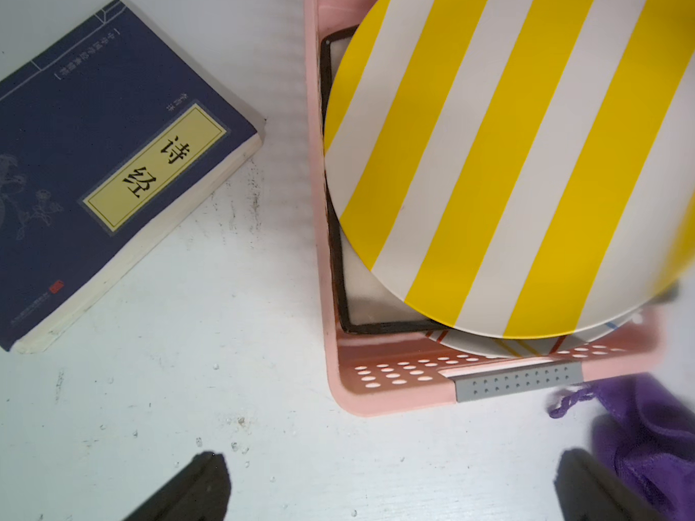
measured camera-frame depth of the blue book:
21.7 cm.
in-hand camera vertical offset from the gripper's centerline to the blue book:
4.3 cm up.
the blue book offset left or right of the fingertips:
20.6 cm to the left.
